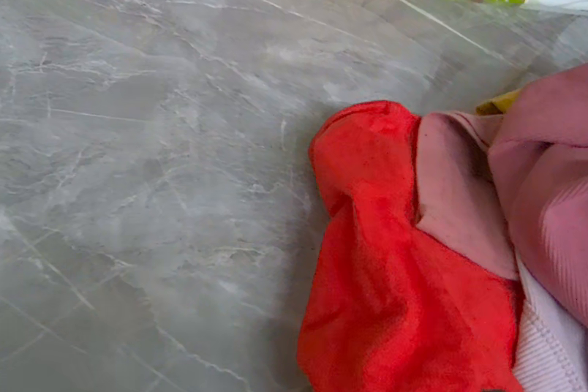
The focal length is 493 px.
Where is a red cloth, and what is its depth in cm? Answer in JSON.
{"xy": [389, 316], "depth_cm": 21.6}
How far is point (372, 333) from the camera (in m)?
0.212
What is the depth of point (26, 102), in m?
0.322
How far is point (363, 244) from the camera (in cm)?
23.5
